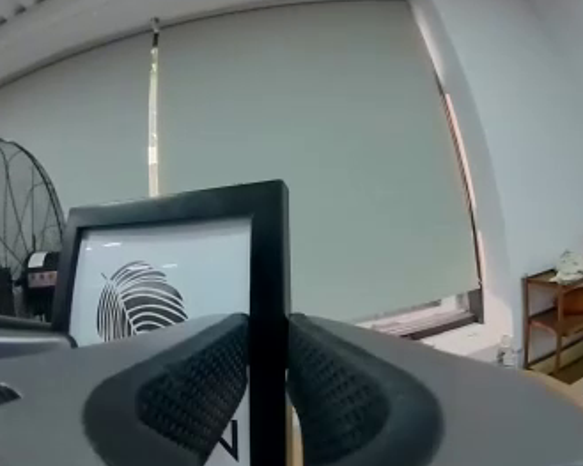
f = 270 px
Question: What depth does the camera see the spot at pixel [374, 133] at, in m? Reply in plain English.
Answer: The spot at pixel [374, 133] sits 1.54 m from the camera.

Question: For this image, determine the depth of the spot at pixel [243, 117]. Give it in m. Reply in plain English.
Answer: The range from the camera to the spot at pixel [243, 117] is 1.50 m.

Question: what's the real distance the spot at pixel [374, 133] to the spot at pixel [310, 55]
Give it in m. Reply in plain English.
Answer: distance from the spot at pixel [374, 133] to the spot at pixel [310, 55] is roughly 0.67 m

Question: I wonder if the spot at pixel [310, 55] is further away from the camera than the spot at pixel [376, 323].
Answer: No.

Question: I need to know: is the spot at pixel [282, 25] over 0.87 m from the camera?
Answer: Yes.

